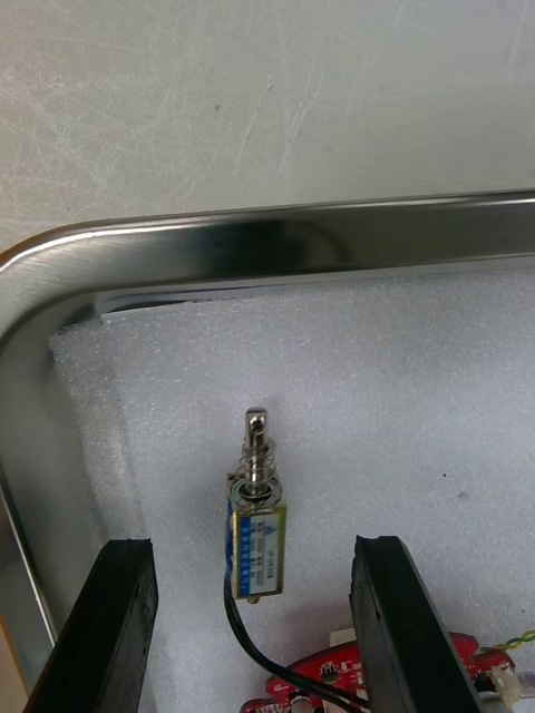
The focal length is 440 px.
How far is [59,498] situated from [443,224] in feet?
0.34

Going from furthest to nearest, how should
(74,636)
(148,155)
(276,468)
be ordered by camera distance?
(276,468) > (148,155) > (74,636)

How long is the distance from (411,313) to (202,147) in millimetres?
65

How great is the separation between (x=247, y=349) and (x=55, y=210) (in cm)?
5.6

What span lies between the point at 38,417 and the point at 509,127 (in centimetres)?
12.7

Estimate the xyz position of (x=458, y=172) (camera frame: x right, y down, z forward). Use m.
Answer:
(0.049, -0.042, 0.105)

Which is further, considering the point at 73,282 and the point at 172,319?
the point at 172,319

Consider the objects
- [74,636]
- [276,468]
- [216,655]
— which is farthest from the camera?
[216,655]

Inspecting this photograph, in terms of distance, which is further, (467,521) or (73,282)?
(467,521)

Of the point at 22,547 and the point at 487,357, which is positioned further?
the point at 487,357

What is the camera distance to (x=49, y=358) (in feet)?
0.33

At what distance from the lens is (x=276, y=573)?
11.3 cm

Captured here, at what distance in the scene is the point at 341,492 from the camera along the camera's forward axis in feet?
0.42

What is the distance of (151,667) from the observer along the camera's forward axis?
143 mm

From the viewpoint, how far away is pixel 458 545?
0.14 metres

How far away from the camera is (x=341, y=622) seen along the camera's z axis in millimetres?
143

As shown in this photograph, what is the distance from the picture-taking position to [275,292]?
10.6cm

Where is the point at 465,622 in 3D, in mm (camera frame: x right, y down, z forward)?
(71, 94, 147)

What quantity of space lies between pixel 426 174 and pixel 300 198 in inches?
1.21

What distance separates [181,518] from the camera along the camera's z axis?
0.411 ft

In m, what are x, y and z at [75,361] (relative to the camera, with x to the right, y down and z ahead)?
(-0.044, 0.004, 0.106)

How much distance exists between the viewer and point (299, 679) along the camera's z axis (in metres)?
0.13

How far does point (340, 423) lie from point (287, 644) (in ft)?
0.27
